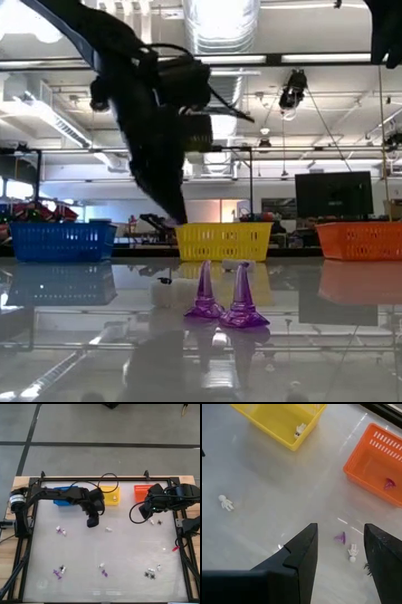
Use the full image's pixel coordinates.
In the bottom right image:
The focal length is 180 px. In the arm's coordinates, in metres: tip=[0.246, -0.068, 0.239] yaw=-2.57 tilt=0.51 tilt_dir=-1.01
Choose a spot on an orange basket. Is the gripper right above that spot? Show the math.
Orange basket: pixel (393, 466)
Where the gripper would land: (332, 531)
Gap right in the picture ≈ 0.130 m
Gap up in the picture ≈ 0.136 m
Picture right, in the arm's axes = (cos(yaw), sin(yaw)) = (cos(-2.57), sin(-2.57)) = (-0.841, -0.541)
Picture up, in the arm's axes = (-sin(yaw), cos(yaw)) = (0.541, -0.841)
Move = gap right × picture right + gap up × picture up = 0.130 × (-0.841, -0.541) + 0.136 × (0.541, -0.841) = (-0.036, -0.185) m
New position = tip + move = (0.246, -0.068) + (-0.036, -0.185) = (0.210, -0.253) m
Length of the move = √((-0.036)² + (-0.185)²) = 0.188 m
Lined up (within 0.02 m)? 0.188 ≥ 0.02, so no
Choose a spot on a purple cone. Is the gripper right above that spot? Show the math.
Purple cone: pixel (341, 537)
Where the gripper would land: (332, 531)
Gap right in the picture ≈ 0.016 m
Gap up in the picture ≈ -0.012 m
Picture right, in the arm's axes = (cos(yaw), sin(yaw)) = (cos(-2.57), sin(-2.57)) = (-0.841, -0.541)
Picture up, in the arm's axes = (-sin(yaw), cos(yaw)) = (0.541, -0.841)
Move = gap right × picture right + gap up × picture up = 0.016 × (-0.841, -0.541) + (-0.012) × (0.541, -0.841) = (-0.020, 0.001) m
New position = tip + move = (0.246, -0.068) + (-0.020, 0.001) = (0.226, -0.067) m
Length of the move = √((-0.020)² + 0.001²) = 0.02002 m
Lined up (within 0.02 m)? 0.02002 ≥ 0.02, so no
